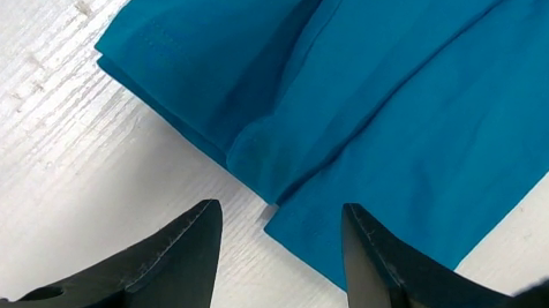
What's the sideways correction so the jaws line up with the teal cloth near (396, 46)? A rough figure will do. 5 cm right
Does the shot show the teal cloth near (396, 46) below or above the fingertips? above
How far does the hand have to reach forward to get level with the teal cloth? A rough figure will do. 9 cm
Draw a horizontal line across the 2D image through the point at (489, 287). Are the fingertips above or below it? above
